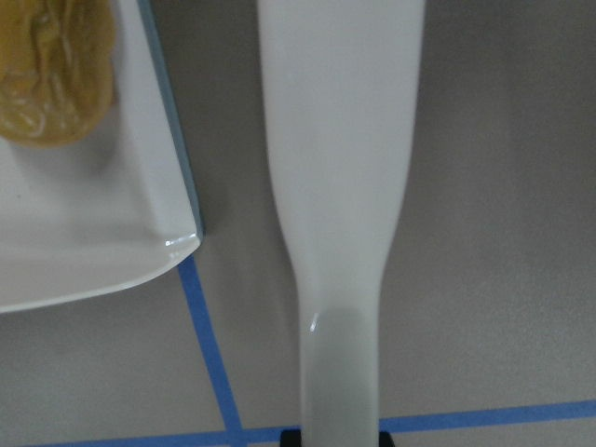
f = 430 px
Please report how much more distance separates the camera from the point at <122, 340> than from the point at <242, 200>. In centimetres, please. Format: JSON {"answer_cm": 3.3}
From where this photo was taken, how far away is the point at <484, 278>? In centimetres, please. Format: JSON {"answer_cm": 20.2}
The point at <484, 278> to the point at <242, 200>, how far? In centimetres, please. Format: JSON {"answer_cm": 12.0}
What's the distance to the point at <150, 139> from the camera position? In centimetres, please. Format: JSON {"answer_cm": 19.6}
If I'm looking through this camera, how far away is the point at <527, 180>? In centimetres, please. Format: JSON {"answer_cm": 18.6}
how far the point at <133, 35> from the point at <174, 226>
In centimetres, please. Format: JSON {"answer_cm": 8.6}
